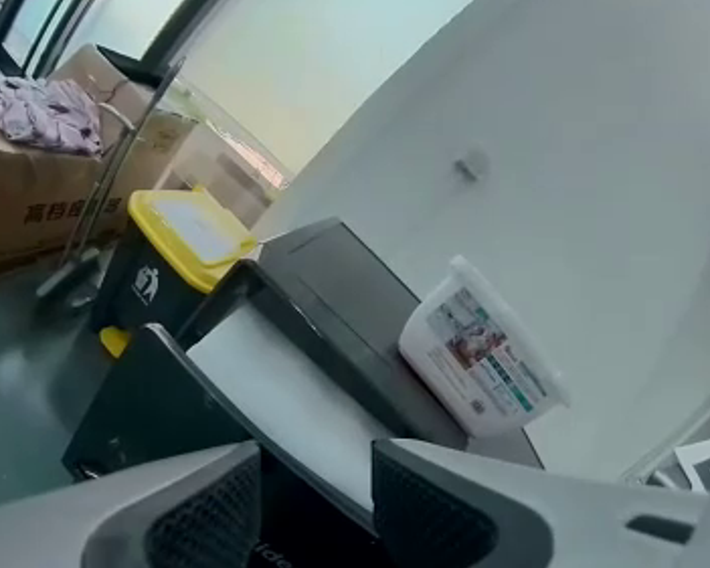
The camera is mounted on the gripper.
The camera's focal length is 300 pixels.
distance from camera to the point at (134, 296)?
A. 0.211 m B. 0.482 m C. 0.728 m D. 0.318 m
C
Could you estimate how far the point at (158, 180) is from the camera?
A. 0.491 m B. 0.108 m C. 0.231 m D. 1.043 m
D
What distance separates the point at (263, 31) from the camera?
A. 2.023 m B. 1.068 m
B
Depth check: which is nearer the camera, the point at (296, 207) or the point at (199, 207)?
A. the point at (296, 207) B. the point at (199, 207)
B
